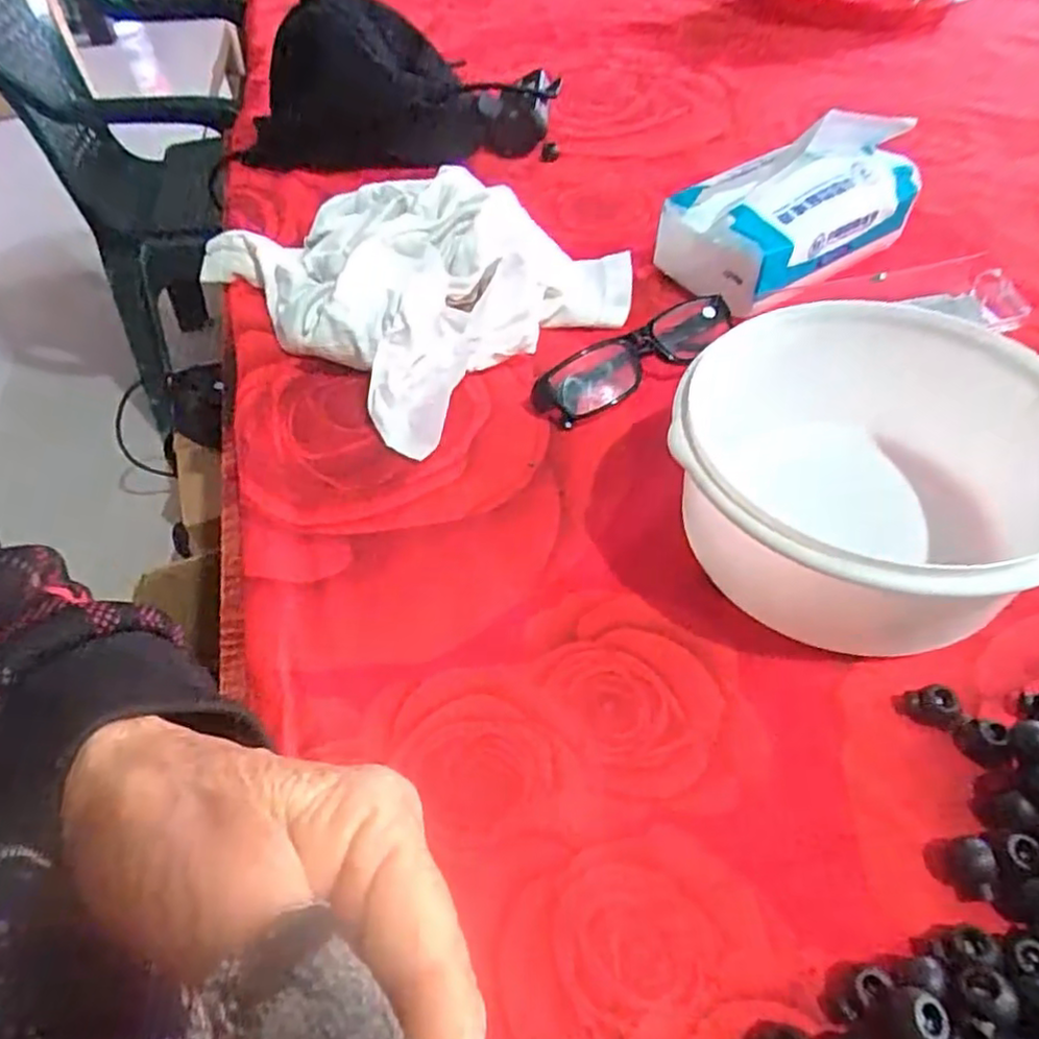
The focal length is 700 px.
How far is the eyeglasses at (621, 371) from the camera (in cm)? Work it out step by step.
Edge pixels: (534, 409), (729, 309)
Physical span ≈ 13.2 cm
Span in pixels = √((729 − 534)² + (409 − 309)²) = 219 px
Distance from the camera = focal length × physical span / span in pixels = 700 × 13.2 / 219 = 42.2 cm
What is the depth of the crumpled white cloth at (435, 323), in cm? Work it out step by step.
Edge pixels: (203, 263), (630, 306)
Physical span ≈ 29.5 cm
Span in pixels = √((630 − 203)² + (306 − 263)²) = 429 px
Distance from the camera = focal length × physical span / span in pixels = 700 × 29.5 / 429 = 48.1 cm
